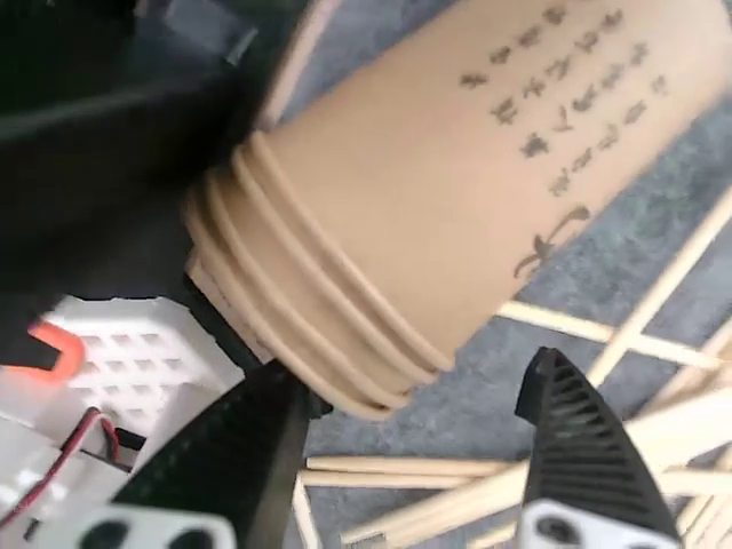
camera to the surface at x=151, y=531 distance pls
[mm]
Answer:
~72 millimetres
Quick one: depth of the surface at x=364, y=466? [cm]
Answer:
~20.3 centimetres
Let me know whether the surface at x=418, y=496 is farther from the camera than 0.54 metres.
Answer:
no
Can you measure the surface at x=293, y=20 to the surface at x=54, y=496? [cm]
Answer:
~14.4 centimetres
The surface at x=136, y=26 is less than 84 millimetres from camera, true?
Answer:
no
